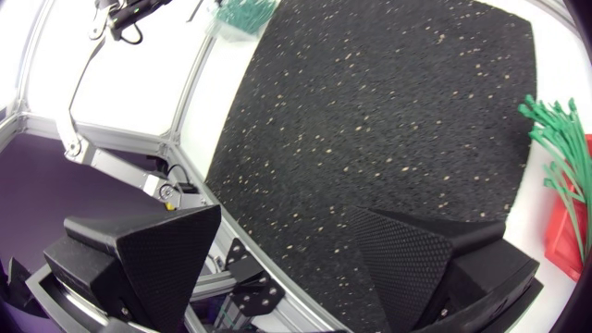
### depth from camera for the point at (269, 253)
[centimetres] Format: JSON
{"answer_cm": 38}

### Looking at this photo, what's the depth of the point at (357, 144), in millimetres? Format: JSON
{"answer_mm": 295}

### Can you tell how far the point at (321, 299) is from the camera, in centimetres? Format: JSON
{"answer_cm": 29}

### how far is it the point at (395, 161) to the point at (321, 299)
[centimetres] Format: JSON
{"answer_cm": 25}

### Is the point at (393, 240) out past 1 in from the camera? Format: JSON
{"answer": true}

